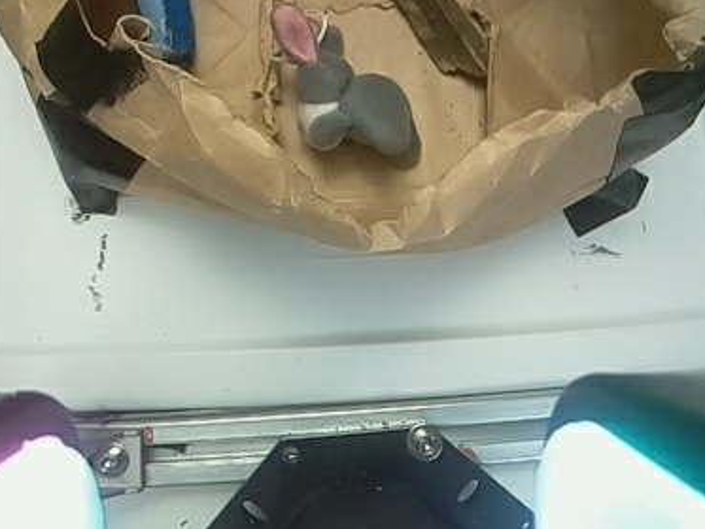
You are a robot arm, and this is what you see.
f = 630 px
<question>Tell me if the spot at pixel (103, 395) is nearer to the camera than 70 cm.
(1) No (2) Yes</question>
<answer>(2) Yes</answer>
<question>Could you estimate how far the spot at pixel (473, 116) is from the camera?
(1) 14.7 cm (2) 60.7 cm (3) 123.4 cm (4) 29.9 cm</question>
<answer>(4) 29.9 cm</answer>
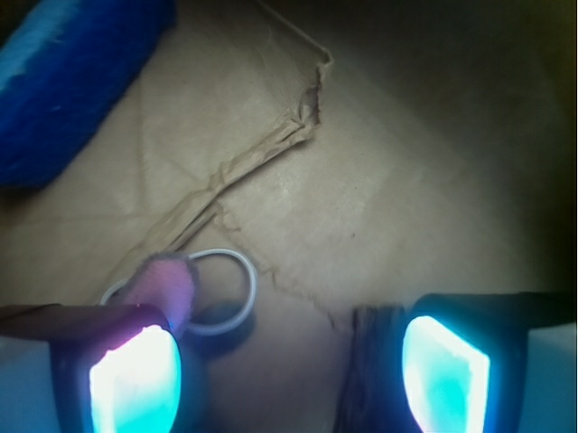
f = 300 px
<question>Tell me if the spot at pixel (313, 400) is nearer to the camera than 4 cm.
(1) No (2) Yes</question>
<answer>(1) No</answer>
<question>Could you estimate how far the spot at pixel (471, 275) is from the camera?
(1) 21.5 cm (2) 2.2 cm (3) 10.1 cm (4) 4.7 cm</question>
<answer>(3) 10.1 cm</answer>
